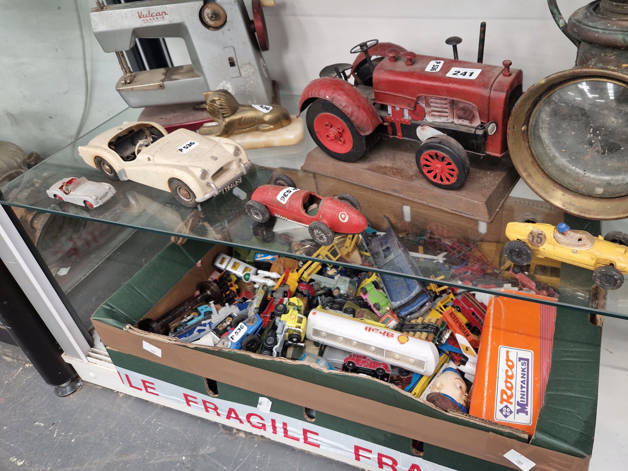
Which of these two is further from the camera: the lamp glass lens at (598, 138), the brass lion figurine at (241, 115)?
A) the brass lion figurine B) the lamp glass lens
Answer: A
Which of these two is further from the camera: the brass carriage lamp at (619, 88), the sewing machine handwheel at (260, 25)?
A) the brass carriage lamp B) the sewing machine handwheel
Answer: B
